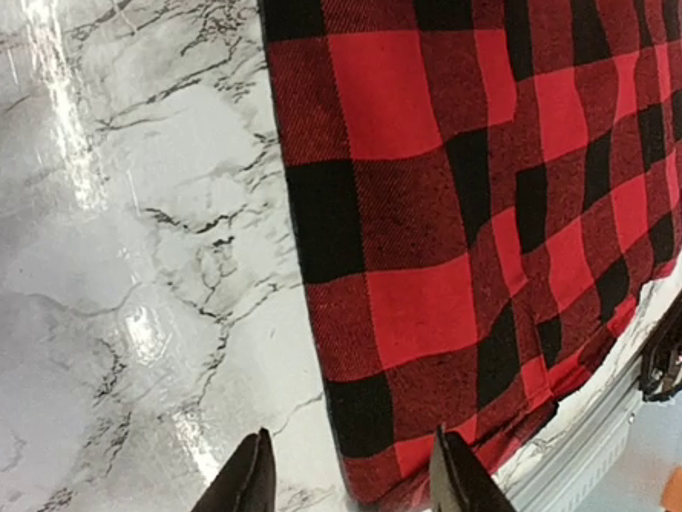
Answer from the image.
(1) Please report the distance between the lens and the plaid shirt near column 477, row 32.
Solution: Roughly 19.0 cm
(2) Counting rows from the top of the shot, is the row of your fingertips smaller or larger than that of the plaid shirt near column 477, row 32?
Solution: Larger
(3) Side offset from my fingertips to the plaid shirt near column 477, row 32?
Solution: 4.8 cm to the right
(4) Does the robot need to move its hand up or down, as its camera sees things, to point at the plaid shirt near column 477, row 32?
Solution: Up
